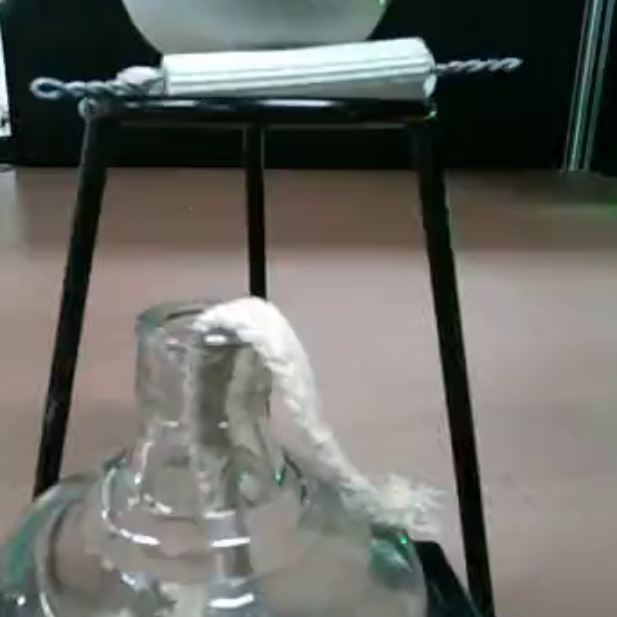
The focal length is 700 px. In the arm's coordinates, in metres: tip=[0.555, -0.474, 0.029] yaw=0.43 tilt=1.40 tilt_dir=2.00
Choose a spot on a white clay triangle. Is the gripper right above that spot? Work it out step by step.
White clay triangle: pixel (299, 65)
Where the gripper would land: (202, 549)
Offset right in the image ≈ 0.021 m
Offset up in the image ≈ 0.009 m
Image right, in the arm's axes = (cos(yaw), sin(yaw)) = (cos(0.43), sin(0.43)) = (0.909, 0.417)
Image up, in the arm's axes = (-sin(yaw), cos(yaw)) = (-0.417, 0.909)
Move = offset right × image right + offset up × image up = 0.021 × (0.909, 0.417) + 0.009 × (-0.417, 0.909) = (0.015, 0.017) m
Target = tip + move = (0.555, -0.474) + (0.015, 0.017) = (0.570, -0.457) m
Length of the move = √(0.015² + 0.017²) = 0.023 m
Lined up (within 0.02 m)? 0.023 ≥ 0.02, so no
